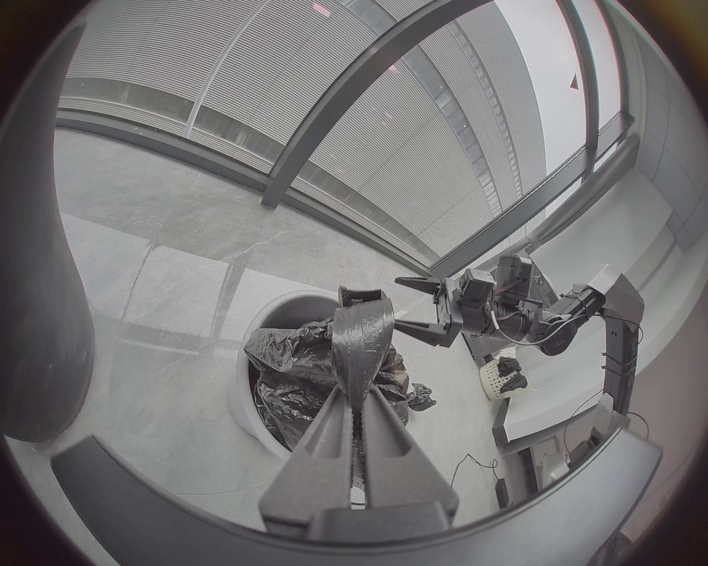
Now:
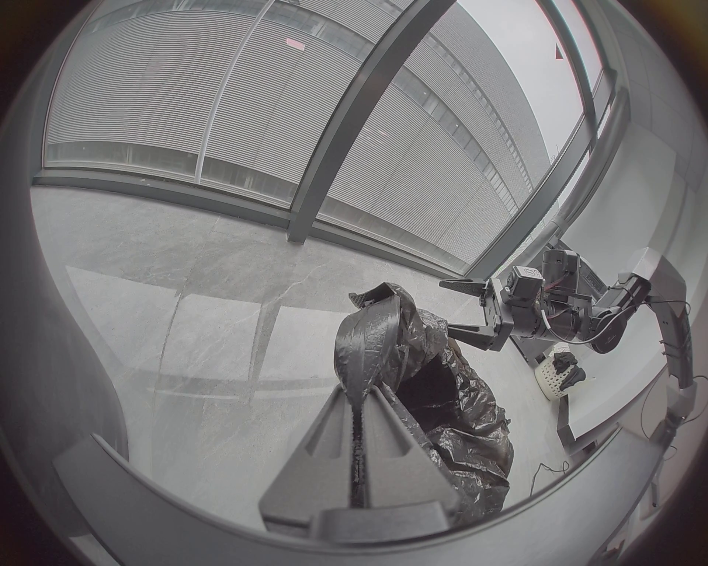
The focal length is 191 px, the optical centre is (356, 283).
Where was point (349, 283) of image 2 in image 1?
[310, 251]
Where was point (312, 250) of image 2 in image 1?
[282, 215]
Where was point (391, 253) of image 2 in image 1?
[360, 232]
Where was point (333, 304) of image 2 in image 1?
[290, 267]
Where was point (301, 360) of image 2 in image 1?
[248, 308]
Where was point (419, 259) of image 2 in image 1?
[388, 243]
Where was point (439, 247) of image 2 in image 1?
[410, 235]
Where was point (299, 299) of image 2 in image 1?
[259, 257]
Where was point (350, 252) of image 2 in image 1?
[320, 224]
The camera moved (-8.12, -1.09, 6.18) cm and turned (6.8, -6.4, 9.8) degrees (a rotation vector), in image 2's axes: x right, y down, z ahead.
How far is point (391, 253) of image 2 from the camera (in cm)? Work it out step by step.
Match in image 1: (360, 232)
Lens distortion: small
Without the rotation = (360, 232) rotated by (-6.8, 6.4, -9.8) degrees = (374, 254)
Parallax in x = 374 - 391 = -17 px
Pixels from centre = 374 - 356 = 18 px
Depth = (focal length * move right - pixels from centre * move ahead) / parallax = (191 * (-8.12) - 18 * 6.18) / (-17) = (-1550.92 - 111.24) / (-17) = -1662.16 / (-17) = 97.8 cm
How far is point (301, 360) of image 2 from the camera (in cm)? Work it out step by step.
Match in image 1: (248, 308)
Lens distortion: too large to triangulate
Depth by eye ~ 37.8 cm
